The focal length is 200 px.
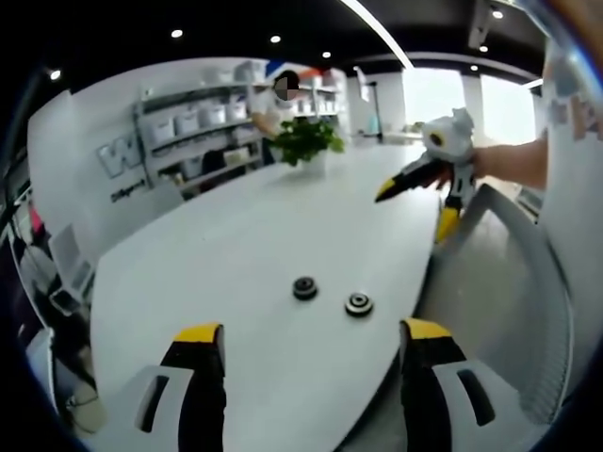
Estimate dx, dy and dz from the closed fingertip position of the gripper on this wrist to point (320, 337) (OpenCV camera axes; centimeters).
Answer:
(1.4, 9.2, 14.2)

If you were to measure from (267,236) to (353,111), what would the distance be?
5248 mm

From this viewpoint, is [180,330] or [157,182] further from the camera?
[157,182]

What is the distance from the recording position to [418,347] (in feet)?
0.244

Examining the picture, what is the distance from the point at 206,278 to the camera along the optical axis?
40.4cm

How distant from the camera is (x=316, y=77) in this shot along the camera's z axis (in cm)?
298.4

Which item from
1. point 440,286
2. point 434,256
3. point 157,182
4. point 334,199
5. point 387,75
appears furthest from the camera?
point 387,75

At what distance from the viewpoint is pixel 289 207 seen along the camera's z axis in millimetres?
673

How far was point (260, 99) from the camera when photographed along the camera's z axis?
53.86 inches

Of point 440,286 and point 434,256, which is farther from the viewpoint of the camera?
point 440,286

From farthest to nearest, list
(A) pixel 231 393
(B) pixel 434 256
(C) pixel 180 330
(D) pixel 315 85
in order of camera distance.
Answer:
(D) pixel 315 85 → (B) pixel 434 256 → (C) pixel 180 330 → (A) pixel 231 393

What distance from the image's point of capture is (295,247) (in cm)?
46.3

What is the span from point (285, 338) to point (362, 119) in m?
5.411

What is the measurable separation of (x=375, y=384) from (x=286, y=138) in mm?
951

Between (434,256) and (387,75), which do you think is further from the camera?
(387,75)

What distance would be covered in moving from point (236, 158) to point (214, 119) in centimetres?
65.7

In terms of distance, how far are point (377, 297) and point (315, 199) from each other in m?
0.467

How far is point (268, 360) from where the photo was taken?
0.763 feet

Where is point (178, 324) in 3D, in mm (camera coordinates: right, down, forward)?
(-246, 175, 291)

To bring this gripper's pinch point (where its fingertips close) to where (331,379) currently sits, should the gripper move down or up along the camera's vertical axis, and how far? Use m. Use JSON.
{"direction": "down", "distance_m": 0.126}

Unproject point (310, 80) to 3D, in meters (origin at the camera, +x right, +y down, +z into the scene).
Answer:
(0.034, -2.806, 2.952)

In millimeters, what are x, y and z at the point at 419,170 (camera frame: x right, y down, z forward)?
(171, -94, 266)

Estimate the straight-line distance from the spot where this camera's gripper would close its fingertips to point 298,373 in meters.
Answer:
0.158

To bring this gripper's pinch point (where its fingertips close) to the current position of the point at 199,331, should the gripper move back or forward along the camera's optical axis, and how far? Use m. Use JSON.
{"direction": "back", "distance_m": 0.029}

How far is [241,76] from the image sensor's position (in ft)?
6.530

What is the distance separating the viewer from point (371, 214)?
1.800 ft

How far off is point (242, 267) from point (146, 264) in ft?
1.273
